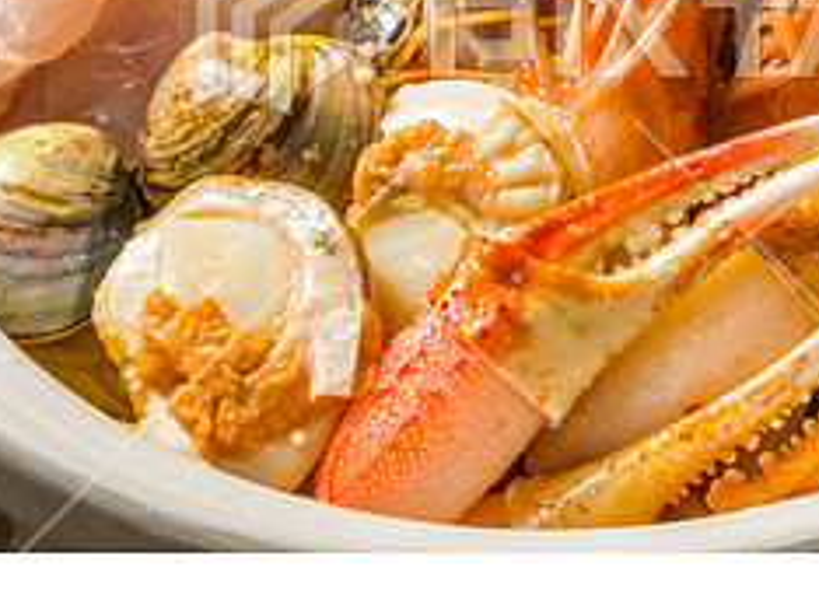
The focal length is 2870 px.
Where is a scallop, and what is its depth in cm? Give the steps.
Position in the image: (239, 327)
Opposite edges: (225, 180), (257, 481)
Size in the image = sqrt((257 - 225)^2 + (481 - 180)^2) = 303 px
Physical size ≈ 5.4 cm
Depth = focal length * physical size / size in the image = 2870 * 5.4 / 303 = 51.1 cm
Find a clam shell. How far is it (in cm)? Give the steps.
Position in the image: (260, 117)
Opposite edges: (141, 134), (383, 99)
Size in the image = sqrt((383 - 141)^2 + (134 - 99)^2) = 245 px
Physical size ≈ 4.6 cm
Depth = focal length * physical size / size in the image = 2870 * 4.6 / 245 = 53.9 cm
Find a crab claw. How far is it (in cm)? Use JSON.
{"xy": [554, 320], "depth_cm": 49.3}
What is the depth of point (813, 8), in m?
0.543
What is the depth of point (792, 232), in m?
0.506
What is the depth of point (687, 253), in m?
0.498
